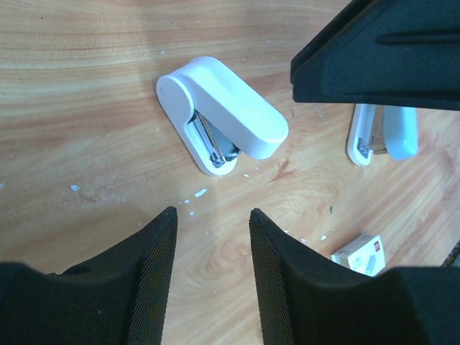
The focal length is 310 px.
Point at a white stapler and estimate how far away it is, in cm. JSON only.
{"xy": [228, 123], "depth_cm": 14.8}
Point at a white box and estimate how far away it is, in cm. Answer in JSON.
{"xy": [359, 256], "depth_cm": 25.4}
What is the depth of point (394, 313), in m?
0.036
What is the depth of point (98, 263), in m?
0.081
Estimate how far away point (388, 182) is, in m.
0.326
